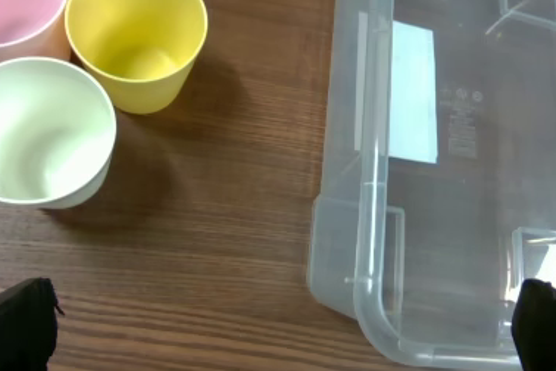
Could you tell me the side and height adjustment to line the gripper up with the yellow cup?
left 100 millimeters and up 6 millimeters
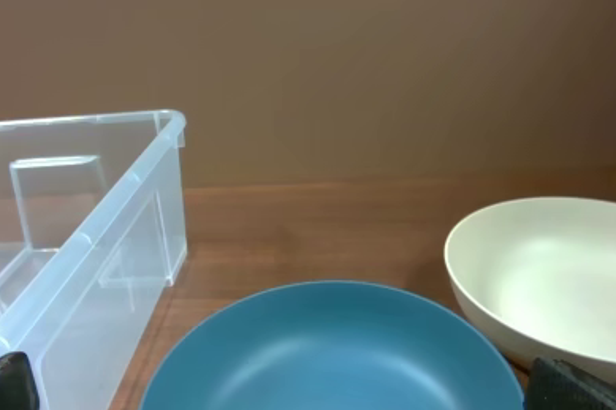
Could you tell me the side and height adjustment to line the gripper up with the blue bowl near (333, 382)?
right 24 millimeters and down 183 millimeters
